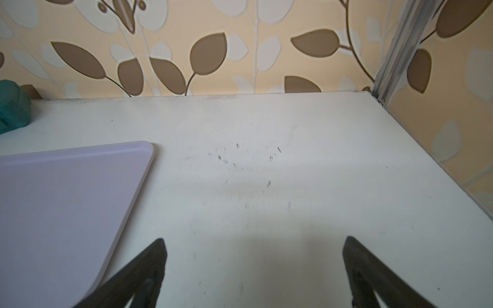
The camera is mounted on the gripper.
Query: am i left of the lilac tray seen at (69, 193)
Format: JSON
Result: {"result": false}
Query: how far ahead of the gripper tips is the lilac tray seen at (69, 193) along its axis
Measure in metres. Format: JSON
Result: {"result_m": 0.126}
